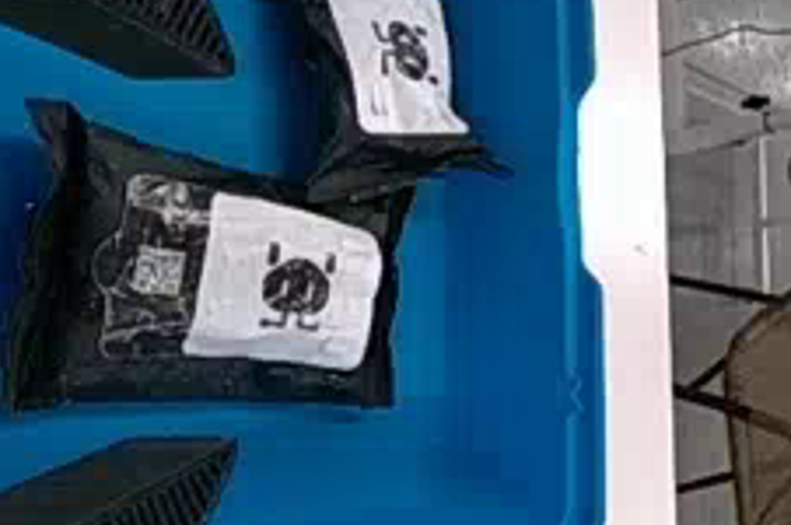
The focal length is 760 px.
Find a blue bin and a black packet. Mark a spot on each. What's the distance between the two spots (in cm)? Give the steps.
Blue bin: pixel (411, 512), depth ≈ 31.8 cm
Black packet: pixel (211, 295), depth ≈ 24.2 cm
Offset in the image plane ≈ 11.0 cm
Depth offset = 31.8 - 24.2 = 7.6 cm
Distance = sqrt(offset in the image plane^2 + depth offset^2) = sqrt(11.0^2 + 7.6^2) = 13.4 cm
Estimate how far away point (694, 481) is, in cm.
182.4
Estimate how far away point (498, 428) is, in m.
0.333
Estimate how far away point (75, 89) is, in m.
0.252
